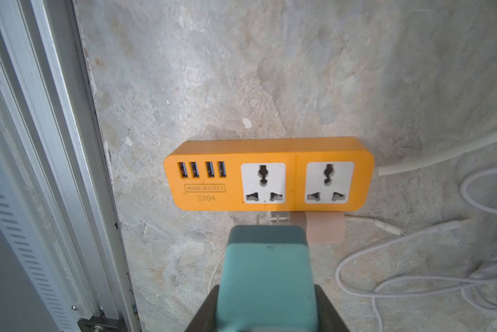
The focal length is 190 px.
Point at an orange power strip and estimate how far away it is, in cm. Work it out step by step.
Position in the image: (314, 174)
Edge pixels: (166, 174), (372, 174)
Span in the image = 372 - 166 = 206 px
Physical span ~ 15.9 cm
Distance = focal length * physical span / span in the image = 190 * 15.9 / 206 = 14.7 cm
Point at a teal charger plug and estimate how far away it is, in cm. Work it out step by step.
Position in the image: (266, 308)
Edge pixels: (219, 285), (313, 285)
Span in the image = 313 - 219 = 94 px
Physical span ~ 3.8 cm
Distance = focal length * physical span / span in the image = 190 * 3.8 / 94 = 7.7 cm
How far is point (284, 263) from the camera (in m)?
0.083
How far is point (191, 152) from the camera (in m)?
0.150
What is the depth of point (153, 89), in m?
0.158
